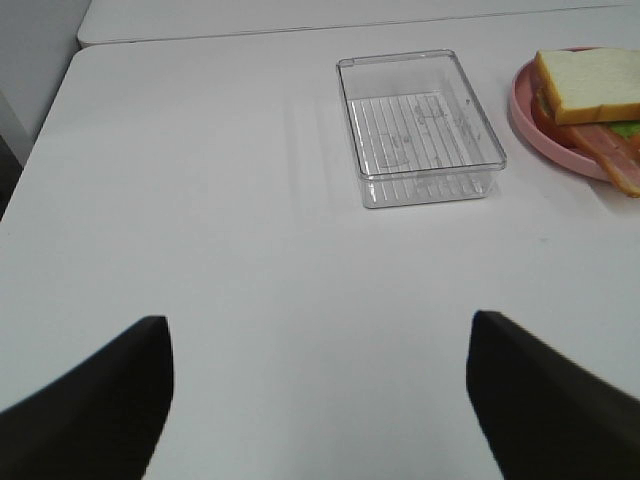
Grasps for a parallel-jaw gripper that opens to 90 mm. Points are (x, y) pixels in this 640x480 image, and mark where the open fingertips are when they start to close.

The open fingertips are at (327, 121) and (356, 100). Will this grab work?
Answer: No

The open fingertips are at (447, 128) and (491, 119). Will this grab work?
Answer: Yes

